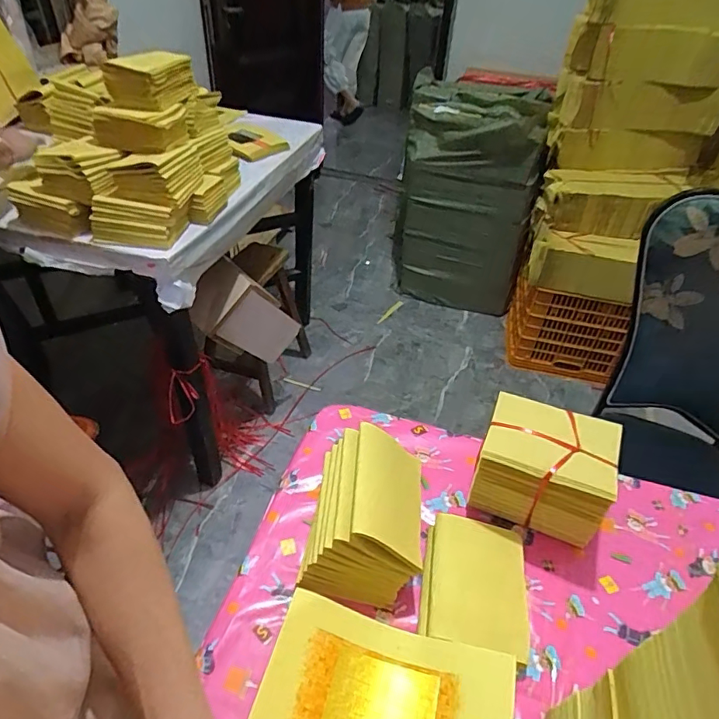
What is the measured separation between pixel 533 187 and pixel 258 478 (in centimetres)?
140.2

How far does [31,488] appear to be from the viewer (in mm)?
311

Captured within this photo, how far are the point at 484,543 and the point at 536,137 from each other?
1.574 metres

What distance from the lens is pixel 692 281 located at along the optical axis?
1029 mm

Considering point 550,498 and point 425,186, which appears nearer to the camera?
point 550,498

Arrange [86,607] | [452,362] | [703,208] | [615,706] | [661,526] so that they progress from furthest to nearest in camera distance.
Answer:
[452,362] > [703,208] > [661,526] > [615,706] > [86,607]

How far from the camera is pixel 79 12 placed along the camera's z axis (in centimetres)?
193.7

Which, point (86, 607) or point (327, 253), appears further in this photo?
point (327, 253)

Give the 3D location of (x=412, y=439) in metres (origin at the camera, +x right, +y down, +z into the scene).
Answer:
(0.085, 0.128, 0.796)

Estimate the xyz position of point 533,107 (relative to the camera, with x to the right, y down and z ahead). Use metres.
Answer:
(0.631, -0.917, 1.817)

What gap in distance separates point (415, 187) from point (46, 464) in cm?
203.4

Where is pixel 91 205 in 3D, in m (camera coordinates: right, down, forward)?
(-0.551, -0.317, 1.026)

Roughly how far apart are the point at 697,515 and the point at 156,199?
1.085 m

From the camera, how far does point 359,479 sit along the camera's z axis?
58.9cm

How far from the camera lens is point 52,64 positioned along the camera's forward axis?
6.454 feet

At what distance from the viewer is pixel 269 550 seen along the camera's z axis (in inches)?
25.62

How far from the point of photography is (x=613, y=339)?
1.759 m

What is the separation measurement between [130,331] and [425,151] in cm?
134.4

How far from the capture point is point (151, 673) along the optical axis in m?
0.343

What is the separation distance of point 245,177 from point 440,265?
974mm

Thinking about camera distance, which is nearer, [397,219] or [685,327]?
[685,327]

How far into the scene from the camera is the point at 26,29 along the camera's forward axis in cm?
174.2

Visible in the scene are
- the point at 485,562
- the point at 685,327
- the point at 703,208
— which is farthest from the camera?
the point at 685,327
